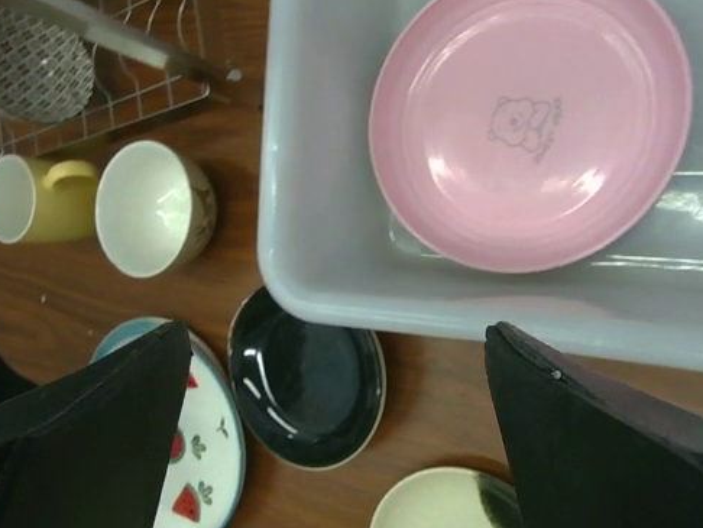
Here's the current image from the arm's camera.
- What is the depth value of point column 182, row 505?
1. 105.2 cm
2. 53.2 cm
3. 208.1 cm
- 2
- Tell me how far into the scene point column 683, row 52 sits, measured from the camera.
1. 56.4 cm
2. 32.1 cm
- 2
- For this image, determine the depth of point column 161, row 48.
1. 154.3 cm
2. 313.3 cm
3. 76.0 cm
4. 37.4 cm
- 4
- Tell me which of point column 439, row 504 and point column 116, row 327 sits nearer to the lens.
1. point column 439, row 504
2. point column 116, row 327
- 1
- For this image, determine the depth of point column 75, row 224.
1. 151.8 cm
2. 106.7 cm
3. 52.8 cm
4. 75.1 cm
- 3
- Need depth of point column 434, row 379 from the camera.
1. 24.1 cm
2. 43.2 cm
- 2
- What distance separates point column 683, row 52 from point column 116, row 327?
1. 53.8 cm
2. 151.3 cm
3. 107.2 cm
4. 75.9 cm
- 1
